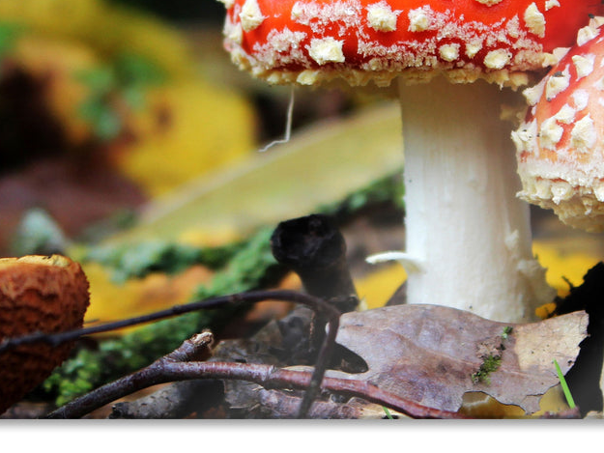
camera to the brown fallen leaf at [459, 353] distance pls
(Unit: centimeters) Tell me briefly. Maybe 23.2 cm.
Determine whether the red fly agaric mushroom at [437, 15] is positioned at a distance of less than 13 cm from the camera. No.
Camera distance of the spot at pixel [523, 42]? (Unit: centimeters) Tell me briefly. 21.9 cm or so.
